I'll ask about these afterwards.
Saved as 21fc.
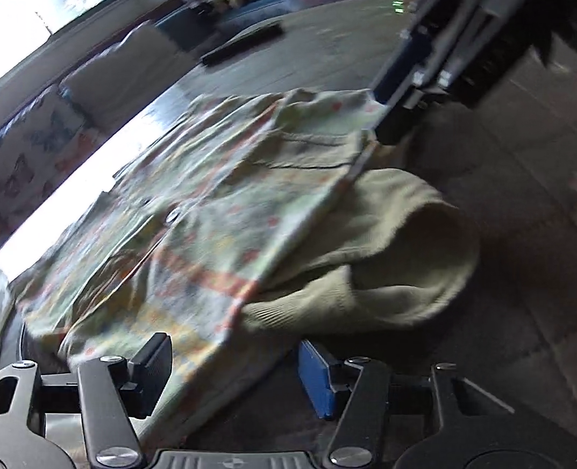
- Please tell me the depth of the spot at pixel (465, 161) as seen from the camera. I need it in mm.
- The spot at pixel (465, 161) has a depth from the camera of 218 mm.
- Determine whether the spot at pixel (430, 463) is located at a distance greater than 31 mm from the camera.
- Yes.
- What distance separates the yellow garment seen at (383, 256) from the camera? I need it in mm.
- The picture puts the yellow garment seen at (383, 256) at a depth of 173 mm.
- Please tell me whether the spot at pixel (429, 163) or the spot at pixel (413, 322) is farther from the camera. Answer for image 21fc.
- In terms of distance to the camera, between the spot at pixel (429, 163) and the spot at pixel (413, 322) the larger belongs to the spot at pixel (429, 163).
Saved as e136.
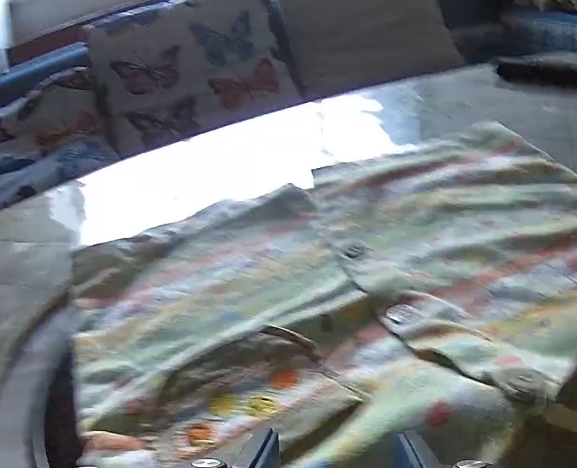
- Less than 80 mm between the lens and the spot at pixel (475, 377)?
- No.
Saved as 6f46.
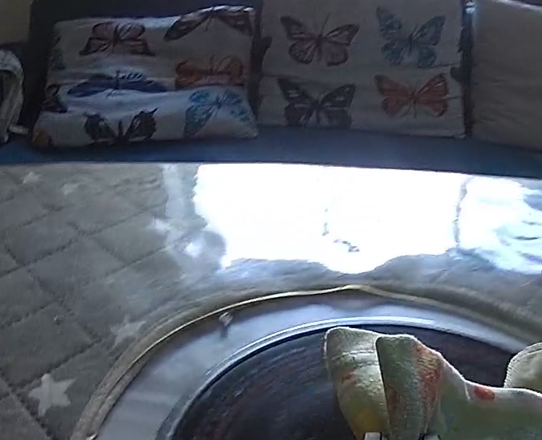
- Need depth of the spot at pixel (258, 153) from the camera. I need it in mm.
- Looking through the camera, the spot at pixel (258, 153) is about 1455 mm away.
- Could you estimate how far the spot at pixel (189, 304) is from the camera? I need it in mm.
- The depth of the spot at pixel (189, 304) is 340 mm.
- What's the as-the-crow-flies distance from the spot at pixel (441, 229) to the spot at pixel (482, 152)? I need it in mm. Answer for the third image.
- Taking depth into account, the spot at pixel (441, 229) and the spot at pixel (482, 152) are 1250 mm apart.
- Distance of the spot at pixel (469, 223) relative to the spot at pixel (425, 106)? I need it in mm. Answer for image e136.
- The real-world distance between the spot at pixel (425, 106) and the spot at pixel (469, 223) is approximately 245 mm.
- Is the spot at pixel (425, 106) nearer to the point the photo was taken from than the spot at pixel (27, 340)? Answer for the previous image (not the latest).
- No.
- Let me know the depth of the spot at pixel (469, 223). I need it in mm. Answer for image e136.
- The spot at pixel (469, 223) sits 300 mm from the camera.
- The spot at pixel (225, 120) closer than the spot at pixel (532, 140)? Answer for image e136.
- No.
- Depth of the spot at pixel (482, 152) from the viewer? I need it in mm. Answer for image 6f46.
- The spot at pixel (482, 152) has a depth from the camera of 1581 mm.
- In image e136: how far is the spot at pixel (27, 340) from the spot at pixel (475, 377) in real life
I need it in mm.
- Measured in 3D, the distance from the spot at pixel (475, 377) to the spot at pixel (27, 340) is 249 mm.
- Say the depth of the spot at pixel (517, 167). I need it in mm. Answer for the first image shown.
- The spot at pixel (517, 167) is at a depth of 197 mm.
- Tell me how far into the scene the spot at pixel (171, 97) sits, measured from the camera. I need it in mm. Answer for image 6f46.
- Along the camera's viewing axis, the spot at pixel (171, 97) is 1547 mm out.
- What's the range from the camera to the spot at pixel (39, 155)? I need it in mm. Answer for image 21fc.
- The spot at pixel (39, 155) appears at a camera distance of 1472 mm.
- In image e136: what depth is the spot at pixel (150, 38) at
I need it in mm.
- The distance between the lens and the spot at pixel (150, 38) is 1594 mm.
